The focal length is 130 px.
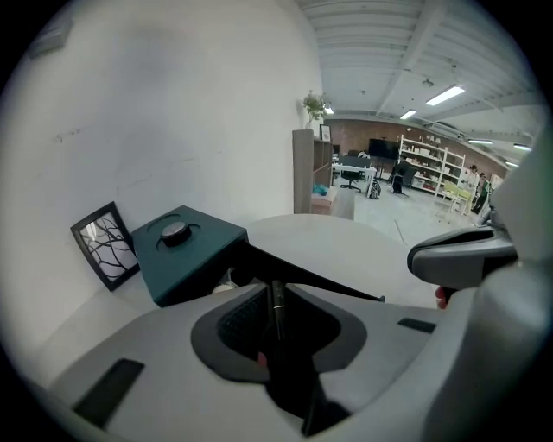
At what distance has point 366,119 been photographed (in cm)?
306.9

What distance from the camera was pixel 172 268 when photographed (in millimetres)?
127

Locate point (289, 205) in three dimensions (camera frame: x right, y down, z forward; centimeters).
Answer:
(9.9, -10.5, 89.0)

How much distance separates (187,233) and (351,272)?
0.27 m

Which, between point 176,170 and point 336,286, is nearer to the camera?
point 336,286

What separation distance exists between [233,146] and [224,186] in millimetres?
139

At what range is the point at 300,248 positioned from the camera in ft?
0.82

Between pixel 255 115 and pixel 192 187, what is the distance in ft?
1.23

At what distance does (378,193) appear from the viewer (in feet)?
9.14

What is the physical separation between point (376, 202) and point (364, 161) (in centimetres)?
102.4

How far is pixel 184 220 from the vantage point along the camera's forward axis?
0.23m

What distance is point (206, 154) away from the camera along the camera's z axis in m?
0.32

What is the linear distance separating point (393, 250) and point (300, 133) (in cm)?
75.8

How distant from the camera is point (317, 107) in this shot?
0.64 meters

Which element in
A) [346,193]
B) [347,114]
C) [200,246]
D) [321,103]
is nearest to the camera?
[200,246]

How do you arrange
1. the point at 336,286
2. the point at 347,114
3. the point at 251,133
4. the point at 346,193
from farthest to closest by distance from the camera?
1. the point at 347,114
2. the point at 346,193
3. the point at 251,133
4. the point at 336,286

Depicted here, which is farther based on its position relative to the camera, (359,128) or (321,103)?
(359,128)

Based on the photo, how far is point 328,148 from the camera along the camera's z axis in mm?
1092

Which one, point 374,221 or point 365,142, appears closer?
point 374,221

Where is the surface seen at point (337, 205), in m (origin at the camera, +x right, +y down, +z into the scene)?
(0.577, -0.143, 1.149)

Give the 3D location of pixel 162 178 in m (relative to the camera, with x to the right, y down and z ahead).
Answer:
(-0.258, -0.099, 0.238)

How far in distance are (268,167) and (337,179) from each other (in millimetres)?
3470

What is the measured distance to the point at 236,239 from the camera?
0.574 ft
